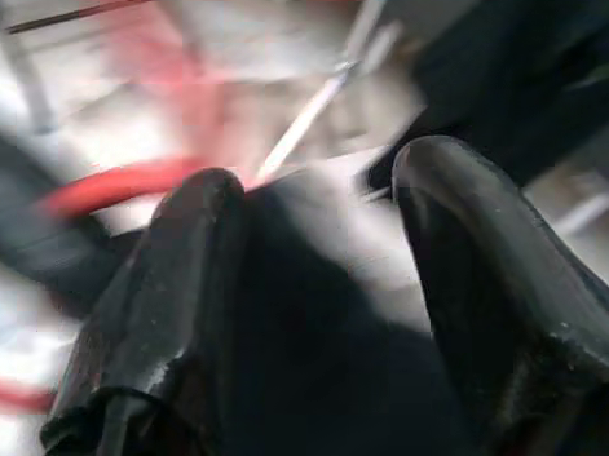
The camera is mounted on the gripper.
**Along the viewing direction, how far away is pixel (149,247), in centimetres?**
It's roughly 6.7 cm from the lens.

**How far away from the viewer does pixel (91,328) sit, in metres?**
Approximately 0.060 m.

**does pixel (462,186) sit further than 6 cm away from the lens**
Yes.

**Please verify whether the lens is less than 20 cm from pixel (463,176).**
Yes.

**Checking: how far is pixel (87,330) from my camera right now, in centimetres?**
The depth is 6.0 cm.

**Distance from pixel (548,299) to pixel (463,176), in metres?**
Around 0.024 m.

